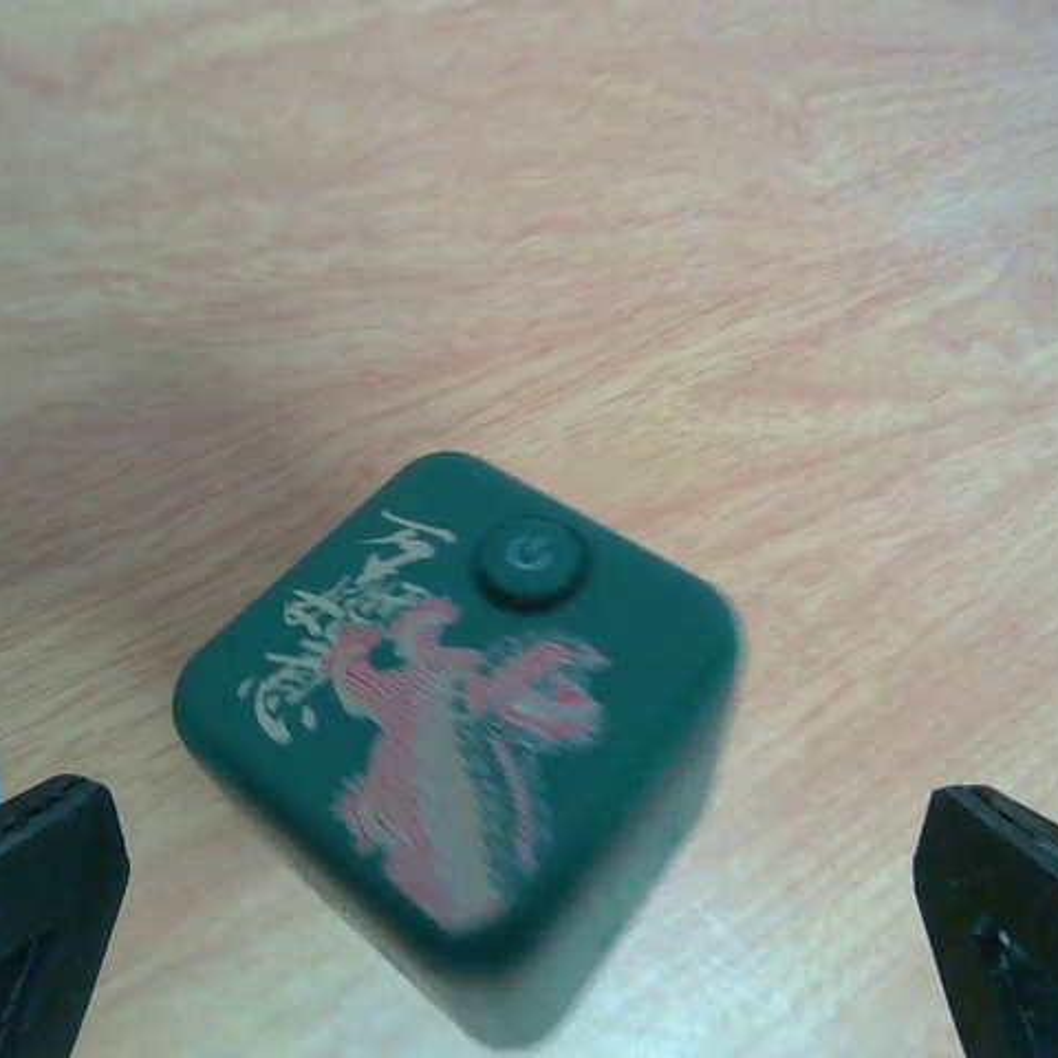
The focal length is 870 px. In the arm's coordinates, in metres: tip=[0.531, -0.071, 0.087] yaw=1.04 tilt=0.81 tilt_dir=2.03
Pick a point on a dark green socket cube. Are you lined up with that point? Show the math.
Dark green socket cube: at (470, 704)
Where the gripper would land if it went straight down: (521, 828)
Gap right in the image ≈ -0.004 m
Gap up in the image ≈ 0.014 m
Image right, in the arm's axes = (cos(yaw), sin(yaw)) = (cos(1.04), sin(1.04)) = (0.506, 0.862)
Image up, in the arm's axes = (-sin(yaw), cos(yaw)) = (-0.862, 0.506)
Move = gap right × image right + gap up × image up = -0.004 × (0.506, 0.862) + 0.014 × (-0.862, 0.506) = (-0.014, 0.004) m
Target = tip + move = (0.531, -0.071) + (-0.014, 0.004) = (0.517, -0.067) m
Length of the move = √((-0.014)² + 0.004²) = 0.015 m
Lined up (within 0.02 m)? 0.015 < 0.02, so yes
